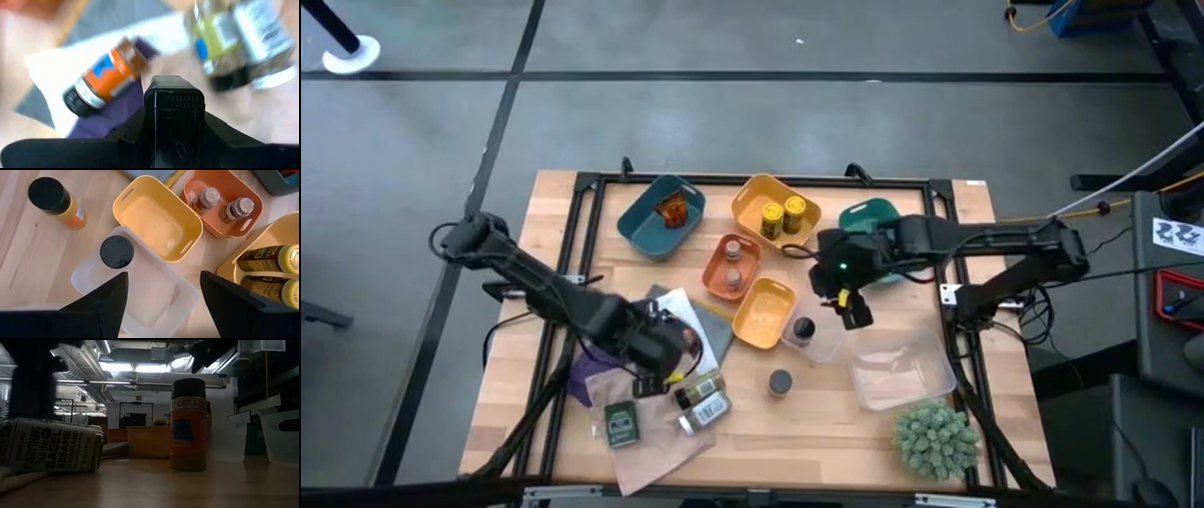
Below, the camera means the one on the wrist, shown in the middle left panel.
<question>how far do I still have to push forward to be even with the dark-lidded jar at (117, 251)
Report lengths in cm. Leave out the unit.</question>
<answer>9.4</answer>
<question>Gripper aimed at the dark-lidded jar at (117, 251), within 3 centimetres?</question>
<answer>No</answer>
